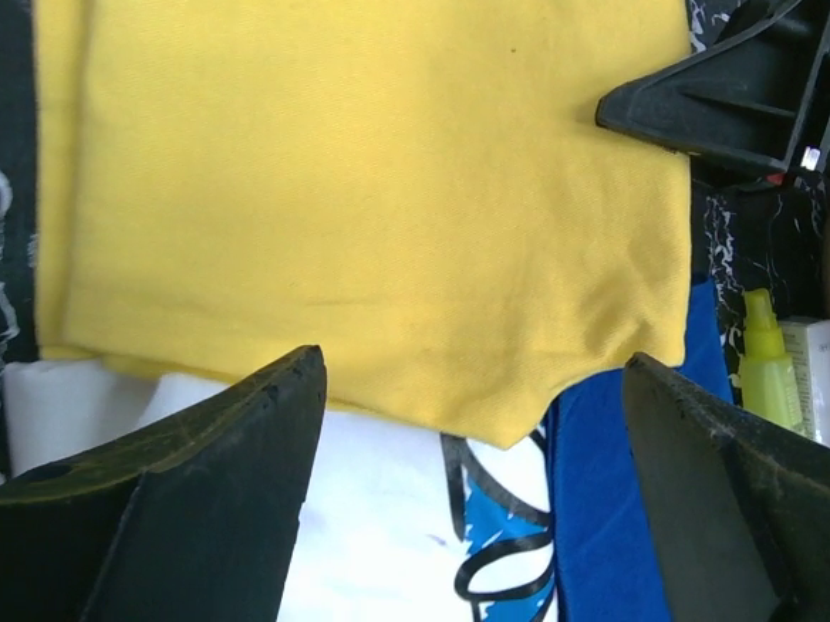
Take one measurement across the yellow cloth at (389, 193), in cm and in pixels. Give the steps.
Real span ~ 26.8 cm
Opposite edges: (41, 193), (688, 193)
Span in the image = 688 - 41 = 647 px
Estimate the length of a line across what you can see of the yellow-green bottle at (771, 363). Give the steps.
Real span ~ 3.0 cm
Opposite edges: (740, 369), (790, 360)
Span in the image = sqrt((790 - 740)**2 + (369 - 360)**2) = 51 px
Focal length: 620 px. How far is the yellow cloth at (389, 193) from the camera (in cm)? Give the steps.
Depth = focal length * real span / span in the image = 620 * 26.8 / 647 = 25.7 cm
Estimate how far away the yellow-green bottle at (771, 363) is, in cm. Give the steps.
Depth = focal length * real span / span in the image = 620 * 3.0 / 51 = 36.5 cm
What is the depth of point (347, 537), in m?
0.275
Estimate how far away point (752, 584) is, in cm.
7.9
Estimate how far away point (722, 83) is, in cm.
26.2
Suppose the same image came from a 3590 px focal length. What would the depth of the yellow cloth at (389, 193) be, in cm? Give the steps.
Depth = focal length * real span / span in the image = 3590 * 26.8 / 647 = 148.7 cm
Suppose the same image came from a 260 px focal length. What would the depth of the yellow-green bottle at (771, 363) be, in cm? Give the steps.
Depth = focal length * real span / span in the image = 260 * 3.0 / 51 = 15.3 cm
